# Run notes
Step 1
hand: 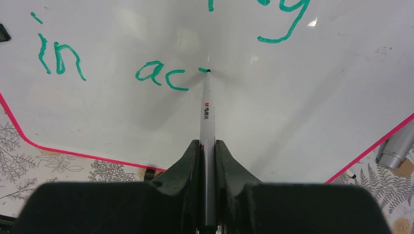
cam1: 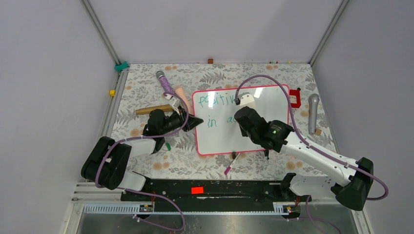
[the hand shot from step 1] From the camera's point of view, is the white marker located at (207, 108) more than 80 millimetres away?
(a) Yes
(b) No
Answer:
(a)
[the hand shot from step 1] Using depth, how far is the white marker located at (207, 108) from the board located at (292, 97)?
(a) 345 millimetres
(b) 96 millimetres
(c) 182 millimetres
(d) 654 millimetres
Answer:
(b)
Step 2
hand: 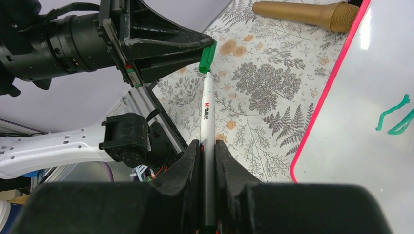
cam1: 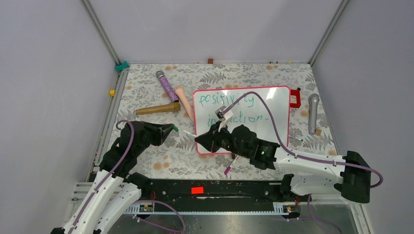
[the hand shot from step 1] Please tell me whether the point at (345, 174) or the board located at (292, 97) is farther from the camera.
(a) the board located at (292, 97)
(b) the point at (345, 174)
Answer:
(b)
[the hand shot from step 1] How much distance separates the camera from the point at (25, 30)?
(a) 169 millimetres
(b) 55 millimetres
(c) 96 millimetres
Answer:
(a)
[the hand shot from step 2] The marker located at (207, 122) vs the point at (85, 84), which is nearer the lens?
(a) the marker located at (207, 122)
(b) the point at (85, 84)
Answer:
(a)
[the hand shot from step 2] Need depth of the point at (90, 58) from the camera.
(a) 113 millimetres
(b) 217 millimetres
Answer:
(b)
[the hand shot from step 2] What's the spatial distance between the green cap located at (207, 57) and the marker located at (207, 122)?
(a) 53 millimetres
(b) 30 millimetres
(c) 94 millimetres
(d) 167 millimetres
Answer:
(c)
